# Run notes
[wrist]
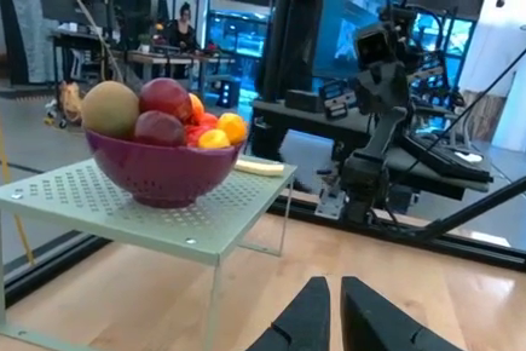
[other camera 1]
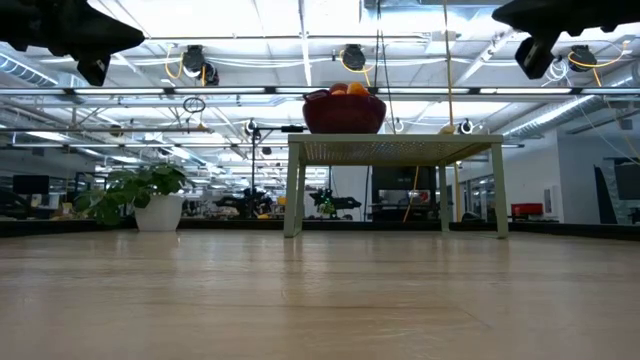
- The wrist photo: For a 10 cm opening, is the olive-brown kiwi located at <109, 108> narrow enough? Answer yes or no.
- Yes
